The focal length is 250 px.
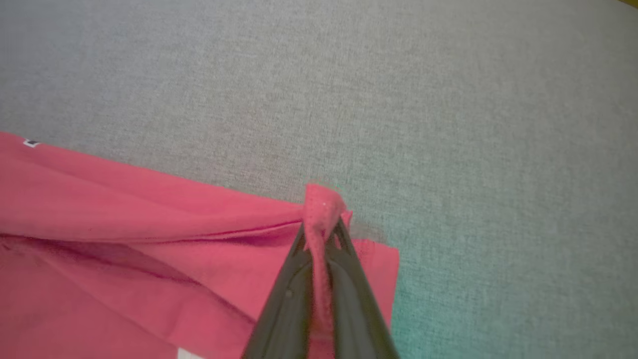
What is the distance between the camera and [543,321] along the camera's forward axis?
4.76 inches

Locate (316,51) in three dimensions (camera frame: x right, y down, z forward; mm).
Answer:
(-2, -108, 178)

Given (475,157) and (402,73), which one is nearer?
(475,157)

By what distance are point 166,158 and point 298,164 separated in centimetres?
8.2

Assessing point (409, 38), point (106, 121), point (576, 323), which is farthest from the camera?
point (409, 38)

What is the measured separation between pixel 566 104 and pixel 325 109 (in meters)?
0.17

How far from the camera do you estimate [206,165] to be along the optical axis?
148 mm

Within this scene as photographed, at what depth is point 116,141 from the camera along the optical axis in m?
0.15

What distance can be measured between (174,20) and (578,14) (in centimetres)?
36.1

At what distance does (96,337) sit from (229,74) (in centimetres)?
17.3

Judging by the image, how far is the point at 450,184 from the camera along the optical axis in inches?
5.61

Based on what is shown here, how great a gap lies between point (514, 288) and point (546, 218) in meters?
0.05

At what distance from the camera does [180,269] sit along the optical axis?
0.12 meters

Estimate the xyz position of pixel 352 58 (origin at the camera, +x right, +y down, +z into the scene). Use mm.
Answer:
(23, -101, 175)

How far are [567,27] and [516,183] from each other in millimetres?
181

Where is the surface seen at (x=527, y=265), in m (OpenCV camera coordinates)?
(0.112, 0.035, 0.129)

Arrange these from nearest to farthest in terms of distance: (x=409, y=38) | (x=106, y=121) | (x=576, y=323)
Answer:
(x=576, y=323)
(x=106, y=121)
(x=409, y=38)

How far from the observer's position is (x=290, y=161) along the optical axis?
148 millimetres

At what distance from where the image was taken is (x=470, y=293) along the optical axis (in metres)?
0.12

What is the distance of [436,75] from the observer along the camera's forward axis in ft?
0.56

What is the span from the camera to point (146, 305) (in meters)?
0.12

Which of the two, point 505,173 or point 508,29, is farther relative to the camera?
point 508,29

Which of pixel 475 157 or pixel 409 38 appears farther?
pixel 409 38
